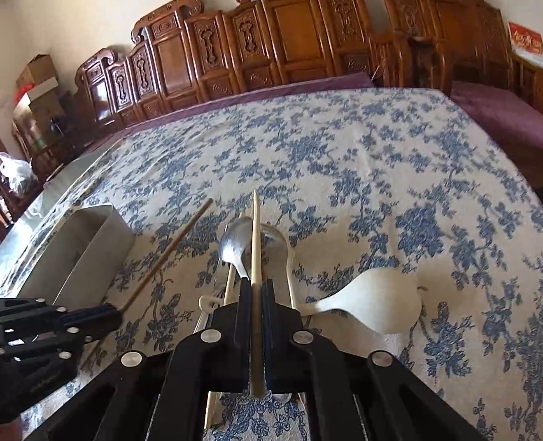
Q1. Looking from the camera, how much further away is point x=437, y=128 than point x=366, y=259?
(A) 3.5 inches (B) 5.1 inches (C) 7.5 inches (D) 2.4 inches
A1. (B)

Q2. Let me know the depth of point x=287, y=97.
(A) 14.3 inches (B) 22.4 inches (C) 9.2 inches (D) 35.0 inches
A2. (B)

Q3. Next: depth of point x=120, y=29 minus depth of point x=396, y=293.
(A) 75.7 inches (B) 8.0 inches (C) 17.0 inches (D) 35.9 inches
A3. (D)

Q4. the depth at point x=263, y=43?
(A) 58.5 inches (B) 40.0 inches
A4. (B)

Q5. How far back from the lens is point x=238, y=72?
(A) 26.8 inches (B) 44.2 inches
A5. (B)

